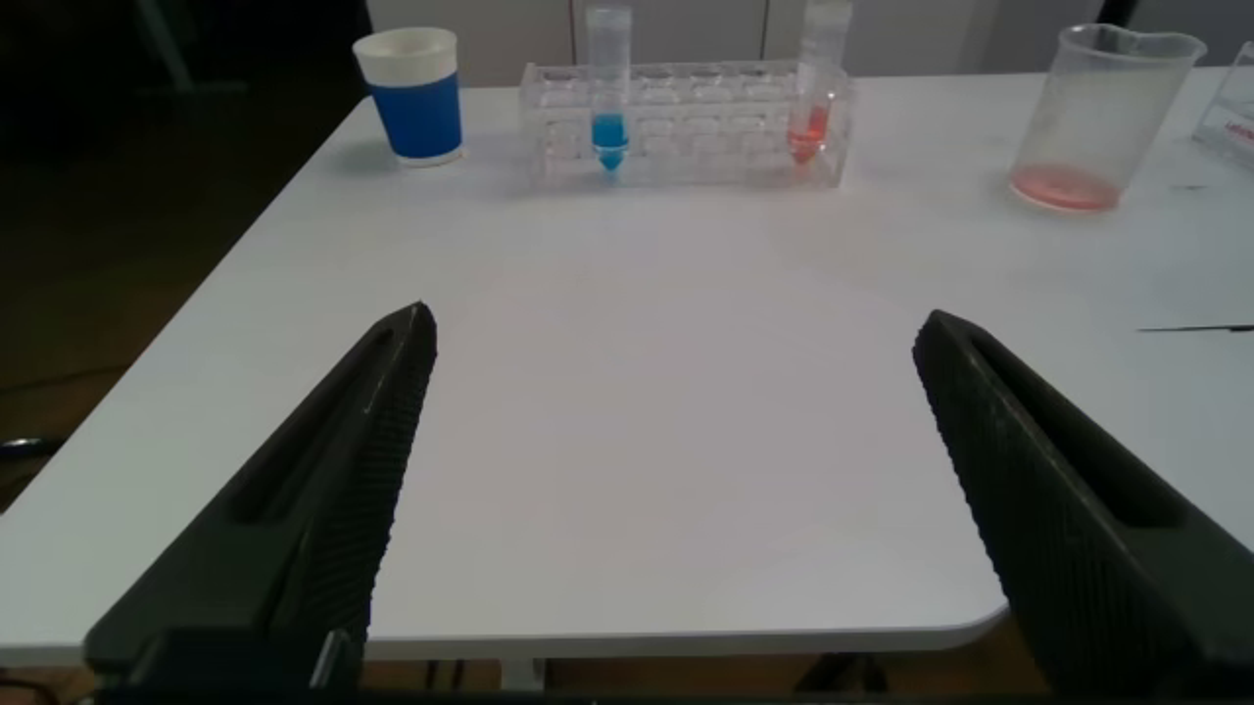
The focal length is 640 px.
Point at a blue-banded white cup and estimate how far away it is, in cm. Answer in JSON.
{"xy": [406, 57], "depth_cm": 46.1}
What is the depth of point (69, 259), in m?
1.897
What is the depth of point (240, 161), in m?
2.360
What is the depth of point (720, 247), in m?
0.419
